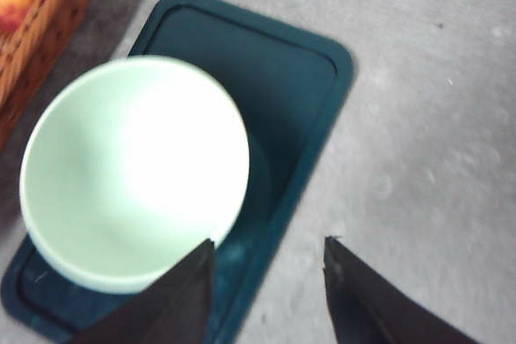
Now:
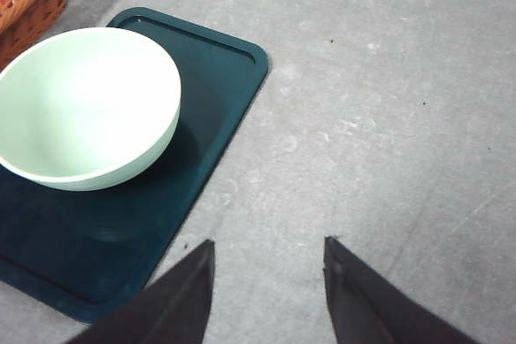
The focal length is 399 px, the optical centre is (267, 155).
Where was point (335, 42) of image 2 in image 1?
[447, 28]
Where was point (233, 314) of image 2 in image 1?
out of view
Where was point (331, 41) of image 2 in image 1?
[440, 26]
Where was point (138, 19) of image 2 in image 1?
[183, 8]
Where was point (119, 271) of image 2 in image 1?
out of view
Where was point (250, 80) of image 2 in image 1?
[330, 96]
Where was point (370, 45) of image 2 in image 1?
[496, 31]
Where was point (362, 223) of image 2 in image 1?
[477, 300]
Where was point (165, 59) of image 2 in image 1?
[227, 107]
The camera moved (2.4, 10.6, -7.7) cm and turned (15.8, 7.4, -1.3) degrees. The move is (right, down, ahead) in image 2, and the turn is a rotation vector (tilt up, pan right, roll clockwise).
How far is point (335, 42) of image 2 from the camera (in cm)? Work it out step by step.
Match in image 1: (447, 28)
Lens distortion: small
Without the rotation = (447, 28) rotated by (-15.8, -7.4, 1.3) degrees = (383, 148)
Disparity in y = 148 - 42 = 106 px
Pixels from centre = 148 - 155 = -7 px
Depth = (focal length × move down - pixels from centre × move ahead) / disparity = (399 × 10.6 - (-7) × (-7.7)) / 106 = (4229.4 - 53.9) / 106 = 4175.5 / 106 = 39.4 cm
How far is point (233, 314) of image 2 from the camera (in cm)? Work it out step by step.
Match in image 1: out of view, so can't triangulate
Depth ≈ 27.1 cm
